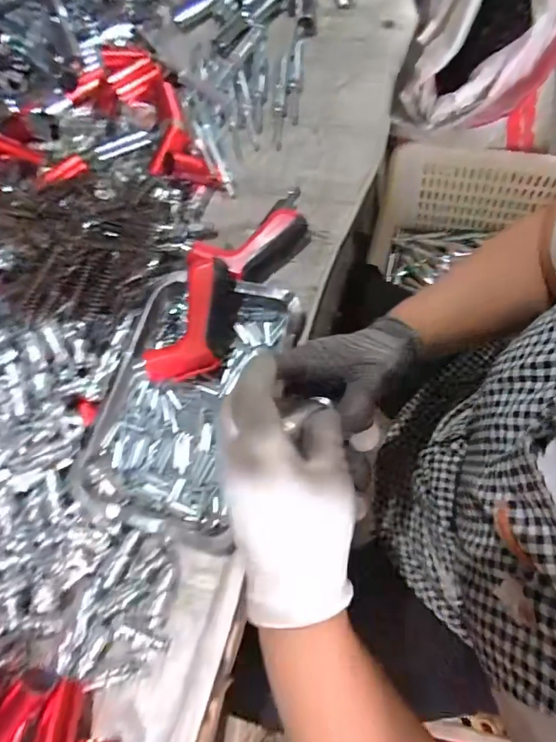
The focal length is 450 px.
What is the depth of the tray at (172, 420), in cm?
44.8
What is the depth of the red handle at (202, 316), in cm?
46.3
